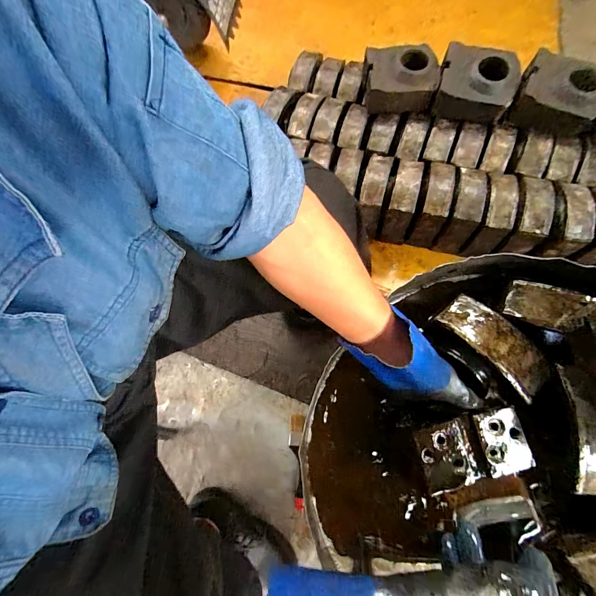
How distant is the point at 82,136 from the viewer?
0.557 ft

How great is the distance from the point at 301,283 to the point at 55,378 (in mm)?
214

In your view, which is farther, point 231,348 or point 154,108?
point 231,348

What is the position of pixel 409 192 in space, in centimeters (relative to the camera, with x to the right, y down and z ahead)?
(28.1, -26.1, 79.5)

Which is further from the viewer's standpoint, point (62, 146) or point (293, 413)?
point (293, 413)

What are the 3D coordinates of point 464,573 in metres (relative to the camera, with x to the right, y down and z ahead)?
(0.117, 0.194, 0.206)

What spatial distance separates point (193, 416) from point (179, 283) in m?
0.532

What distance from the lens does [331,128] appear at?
0.904 metres

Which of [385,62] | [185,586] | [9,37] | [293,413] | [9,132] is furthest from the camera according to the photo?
[385,62]

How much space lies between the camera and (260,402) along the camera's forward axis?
792mm

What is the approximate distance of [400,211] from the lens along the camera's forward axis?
2.631 ft

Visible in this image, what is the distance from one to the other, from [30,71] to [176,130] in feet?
0.222

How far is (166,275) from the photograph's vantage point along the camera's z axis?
280 millimetres

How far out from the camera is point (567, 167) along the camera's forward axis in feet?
2.643

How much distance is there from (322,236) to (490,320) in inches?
11.45

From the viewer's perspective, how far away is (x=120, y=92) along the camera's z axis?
0.542ft

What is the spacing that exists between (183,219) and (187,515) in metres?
0.396

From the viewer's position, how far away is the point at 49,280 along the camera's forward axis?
0.629 feet

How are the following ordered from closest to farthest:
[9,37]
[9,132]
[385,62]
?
1. [9,37]
2. [9,132]
3. [385,62]

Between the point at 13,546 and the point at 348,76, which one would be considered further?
the point at 348,76

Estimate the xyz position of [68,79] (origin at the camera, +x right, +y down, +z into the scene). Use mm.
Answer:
(-106, -100, 150)

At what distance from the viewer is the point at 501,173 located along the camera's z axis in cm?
81.4

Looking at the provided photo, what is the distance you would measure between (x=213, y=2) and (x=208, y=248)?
1.274 metres
